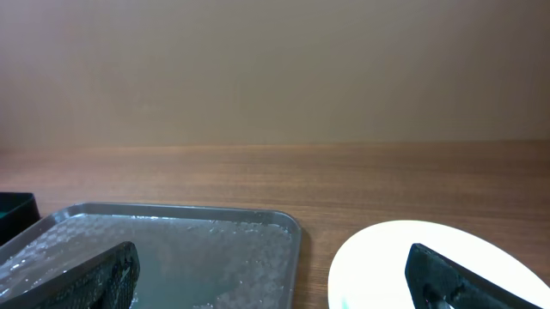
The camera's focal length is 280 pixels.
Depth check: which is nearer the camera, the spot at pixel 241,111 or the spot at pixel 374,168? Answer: The spot at pixel 374,168
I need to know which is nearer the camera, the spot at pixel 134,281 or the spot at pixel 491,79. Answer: The spot at pixel 134,281
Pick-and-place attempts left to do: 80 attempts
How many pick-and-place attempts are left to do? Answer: There are 80 attempts left to do.
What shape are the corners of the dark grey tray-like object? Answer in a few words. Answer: Rounded corners
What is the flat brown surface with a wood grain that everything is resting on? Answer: It is a wooden table.
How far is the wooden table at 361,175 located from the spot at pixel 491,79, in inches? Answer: 12.0 inches
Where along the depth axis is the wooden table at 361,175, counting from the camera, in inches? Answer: 19.2 inches
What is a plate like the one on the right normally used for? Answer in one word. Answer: Serving
